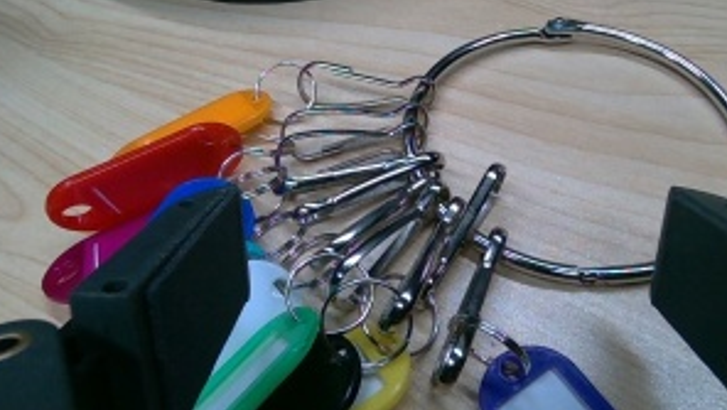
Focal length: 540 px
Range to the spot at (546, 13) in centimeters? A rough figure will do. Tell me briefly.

Around 17 cm.

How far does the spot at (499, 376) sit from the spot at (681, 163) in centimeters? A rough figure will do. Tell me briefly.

roughly 7 cm

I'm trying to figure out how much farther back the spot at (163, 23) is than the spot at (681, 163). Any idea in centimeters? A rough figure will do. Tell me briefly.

Around 6 cm deeper.

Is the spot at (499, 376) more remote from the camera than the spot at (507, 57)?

no

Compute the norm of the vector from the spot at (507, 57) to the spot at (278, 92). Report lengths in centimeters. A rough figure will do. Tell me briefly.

Somewhere around 7 cm.

